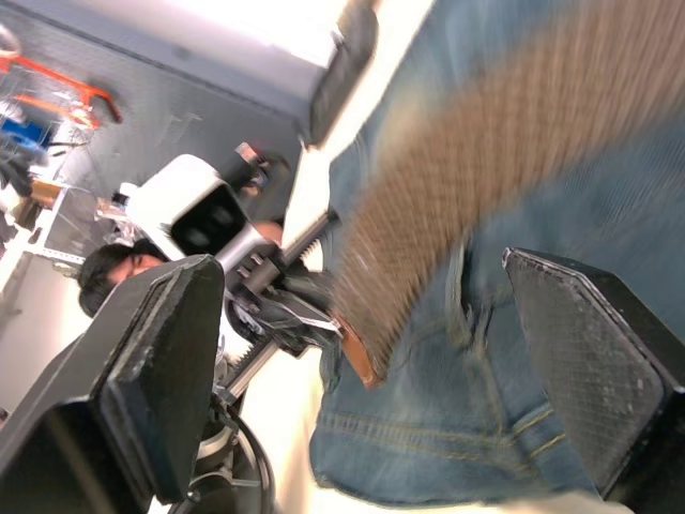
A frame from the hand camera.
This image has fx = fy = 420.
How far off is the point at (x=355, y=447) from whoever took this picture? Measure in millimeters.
268 mm from the camera.
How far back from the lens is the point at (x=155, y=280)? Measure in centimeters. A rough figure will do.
That's 8 cm.
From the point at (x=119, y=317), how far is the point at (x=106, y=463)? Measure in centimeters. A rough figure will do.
The distance is about 2 cm.
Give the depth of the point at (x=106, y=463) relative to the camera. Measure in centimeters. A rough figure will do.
About 6 cm from the camera.
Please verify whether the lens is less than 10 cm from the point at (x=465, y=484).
nope
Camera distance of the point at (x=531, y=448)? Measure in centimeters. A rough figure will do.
Maybe 16 cm.
